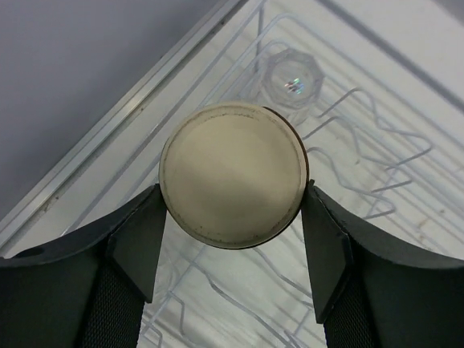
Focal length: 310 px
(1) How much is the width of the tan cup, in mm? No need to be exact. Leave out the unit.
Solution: 63
